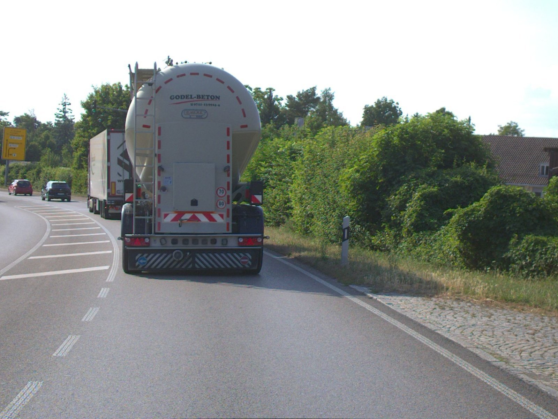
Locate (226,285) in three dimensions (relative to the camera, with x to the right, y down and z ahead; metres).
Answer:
(-0.83, 1.18, 18.78)

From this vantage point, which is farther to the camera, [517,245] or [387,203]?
[387,203]

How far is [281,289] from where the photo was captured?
18.7 metres

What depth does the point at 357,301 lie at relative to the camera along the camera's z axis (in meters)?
16.8

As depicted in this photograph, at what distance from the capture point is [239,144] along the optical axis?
68.9ft

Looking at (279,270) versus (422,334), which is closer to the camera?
(422,334)

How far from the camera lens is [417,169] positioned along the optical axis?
29403mm

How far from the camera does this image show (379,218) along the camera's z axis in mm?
30304

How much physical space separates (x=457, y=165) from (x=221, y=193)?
11.1 meters

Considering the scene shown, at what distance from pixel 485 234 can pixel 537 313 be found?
7.38 m

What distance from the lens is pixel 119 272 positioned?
21.4 metres

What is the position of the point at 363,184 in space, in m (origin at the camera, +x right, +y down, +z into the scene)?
(2.11, -0.62, 29.83)

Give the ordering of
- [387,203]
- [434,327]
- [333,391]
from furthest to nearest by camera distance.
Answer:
1. [387,203]
2. [434,327]
3. [333,391]

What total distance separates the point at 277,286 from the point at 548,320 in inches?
204

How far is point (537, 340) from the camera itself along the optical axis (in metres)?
12.9

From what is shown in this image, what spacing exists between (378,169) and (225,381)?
20953 mm

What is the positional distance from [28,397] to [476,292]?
10.4 m

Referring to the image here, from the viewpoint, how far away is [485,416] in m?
8.27

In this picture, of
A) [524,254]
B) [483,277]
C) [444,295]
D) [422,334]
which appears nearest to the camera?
[422,334]

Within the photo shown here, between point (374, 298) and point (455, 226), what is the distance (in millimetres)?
10399

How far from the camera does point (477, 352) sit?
11742 mm

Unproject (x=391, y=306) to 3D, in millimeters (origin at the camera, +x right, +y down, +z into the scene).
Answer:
(1516, 1304, 16187)

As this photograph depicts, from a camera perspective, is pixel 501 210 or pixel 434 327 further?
pixel 501 210
